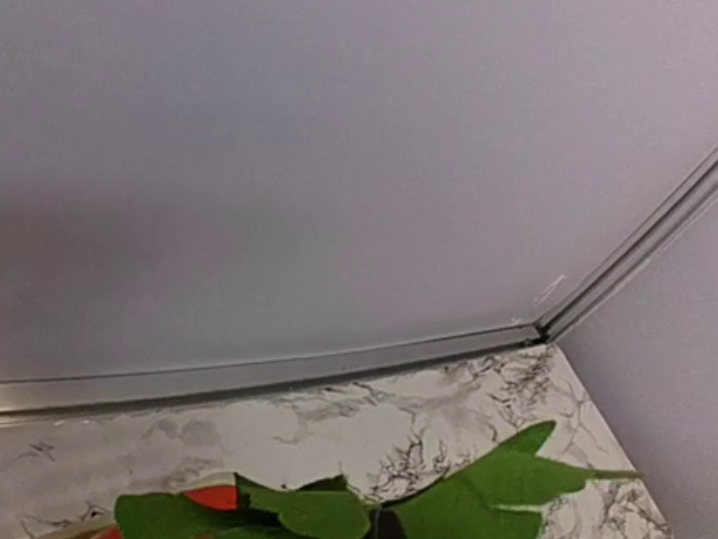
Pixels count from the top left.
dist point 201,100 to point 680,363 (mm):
651
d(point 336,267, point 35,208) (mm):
215
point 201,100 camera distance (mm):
238
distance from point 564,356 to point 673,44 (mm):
451
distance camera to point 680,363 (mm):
631
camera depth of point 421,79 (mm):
289
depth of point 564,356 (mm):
708
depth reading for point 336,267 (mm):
399
